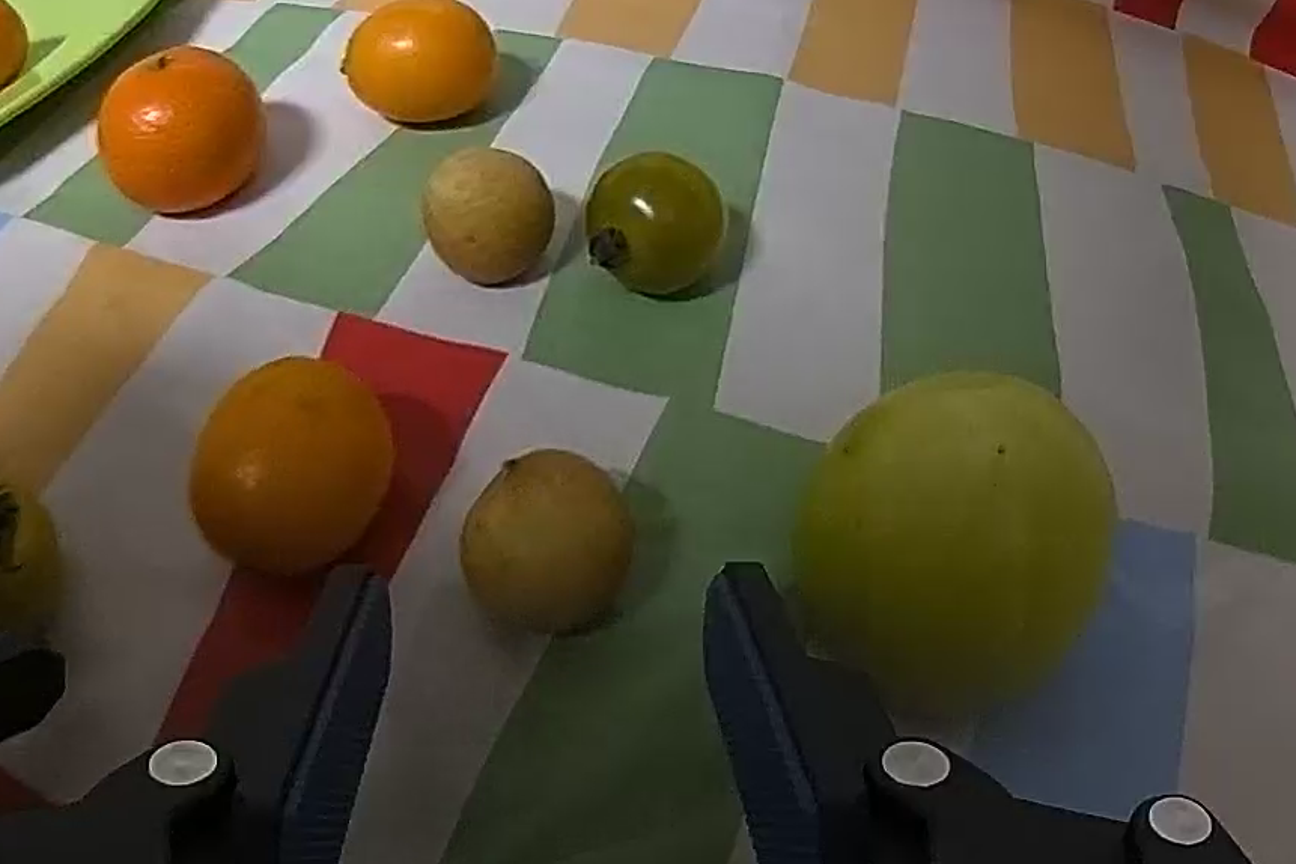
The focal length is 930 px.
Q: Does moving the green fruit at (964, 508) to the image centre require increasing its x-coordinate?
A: no
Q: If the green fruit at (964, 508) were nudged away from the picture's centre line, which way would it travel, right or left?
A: right
